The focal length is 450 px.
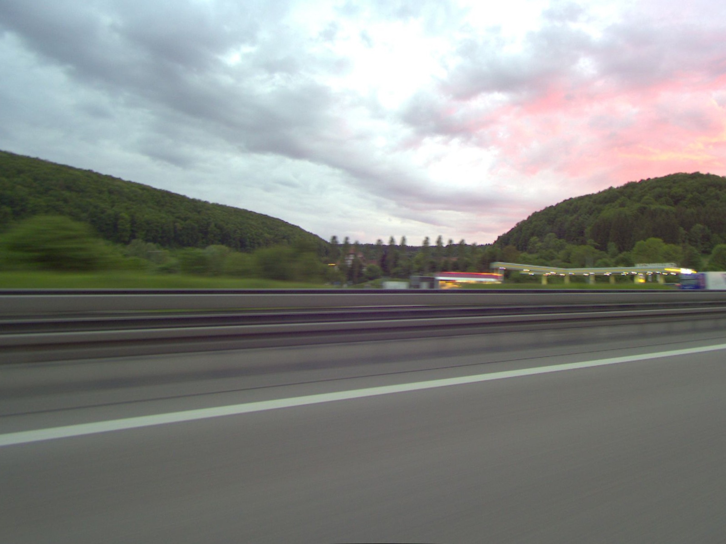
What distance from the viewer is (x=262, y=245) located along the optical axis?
226 ft

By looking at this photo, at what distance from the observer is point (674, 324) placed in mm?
13464

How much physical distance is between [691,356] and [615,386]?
3.85m

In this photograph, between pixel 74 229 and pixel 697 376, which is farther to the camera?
pixel 74 229

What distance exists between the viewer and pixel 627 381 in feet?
20.6

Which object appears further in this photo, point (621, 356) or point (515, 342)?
point (515, 342)

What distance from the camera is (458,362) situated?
292 inches

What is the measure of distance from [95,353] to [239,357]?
246cm

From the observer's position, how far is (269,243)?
230 feet

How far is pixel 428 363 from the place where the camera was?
731cm

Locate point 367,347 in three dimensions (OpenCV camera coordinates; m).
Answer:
(0.09, 1.42, 8.76)

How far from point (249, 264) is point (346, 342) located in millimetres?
46966

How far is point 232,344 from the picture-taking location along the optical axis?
20.0ft

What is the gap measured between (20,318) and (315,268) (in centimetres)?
4951

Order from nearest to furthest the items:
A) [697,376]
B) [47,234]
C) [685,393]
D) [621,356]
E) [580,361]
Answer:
[685,393] < [697,376] < [580,361] < [621,356] < [47,234]

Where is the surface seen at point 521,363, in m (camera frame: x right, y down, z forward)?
(2.71, 1.50, 7.46)

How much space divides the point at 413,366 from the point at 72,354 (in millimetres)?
4561

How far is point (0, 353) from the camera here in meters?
5.03

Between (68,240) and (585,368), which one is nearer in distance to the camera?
(585,368)

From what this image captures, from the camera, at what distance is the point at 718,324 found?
14.0m

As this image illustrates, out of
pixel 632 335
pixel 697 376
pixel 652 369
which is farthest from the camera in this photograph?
pixel 632 335

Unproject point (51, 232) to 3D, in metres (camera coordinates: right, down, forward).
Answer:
(-29.33, -3.54, 44.07)

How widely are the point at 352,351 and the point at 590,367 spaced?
4.13m
